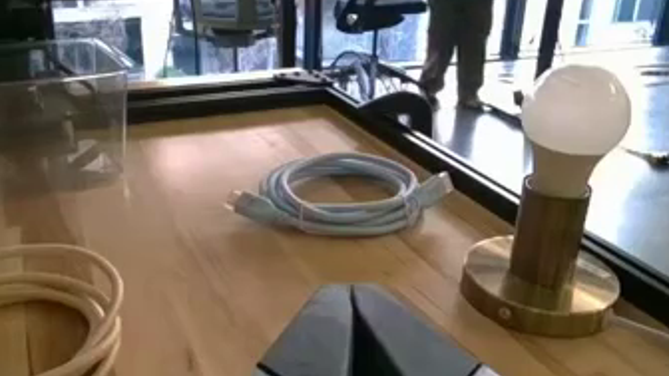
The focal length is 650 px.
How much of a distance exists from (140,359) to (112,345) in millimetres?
23

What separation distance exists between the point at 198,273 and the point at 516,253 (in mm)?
211

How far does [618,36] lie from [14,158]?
520.5cm

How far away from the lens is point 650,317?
41.2cm

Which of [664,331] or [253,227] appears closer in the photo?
[664,331]

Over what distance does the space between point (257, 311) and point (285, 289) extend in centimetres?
3.0

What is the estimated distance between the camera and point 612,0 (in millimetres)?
4862

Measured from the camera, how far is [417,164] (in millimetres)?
641

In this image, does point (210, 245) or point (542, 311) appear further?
point (210, 245)

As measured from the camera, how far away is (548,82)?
0.383 metres

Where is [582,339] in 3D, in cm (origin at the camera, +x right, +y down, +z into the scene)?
(14.6, 9.0, 39.0)

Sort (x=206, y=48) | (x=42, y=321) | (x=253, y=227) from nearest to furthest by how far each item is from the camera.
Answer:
(x=42, y=321) → (x=253, y=227) → (x=206, y=48)

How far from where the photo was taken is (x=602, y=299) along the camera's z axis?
39.8 cm

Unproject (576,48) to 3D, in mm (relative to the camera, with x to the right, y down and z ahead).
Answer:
(1757, -1017, 4830)

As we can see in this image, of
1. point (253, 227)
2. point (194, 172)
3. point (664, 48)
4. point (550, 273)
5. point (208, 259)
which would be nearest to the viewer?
point (550, 273)

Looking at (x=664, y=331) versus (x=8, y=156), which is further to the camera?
(x=8, y=156)

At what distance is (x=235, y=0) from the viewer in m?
3.030

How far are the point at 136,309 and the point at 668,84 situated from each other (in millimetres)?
4463

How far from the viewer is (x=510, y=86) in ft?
12.306

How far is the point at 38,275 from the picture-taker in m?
0.393

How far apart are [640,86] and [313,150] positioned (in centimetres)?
400.3

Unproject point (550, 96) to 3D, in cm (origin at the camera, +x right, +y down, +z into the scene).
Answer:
(12.3, -5.2, 37.9)

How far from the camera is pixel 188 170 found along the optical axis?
59.9cm
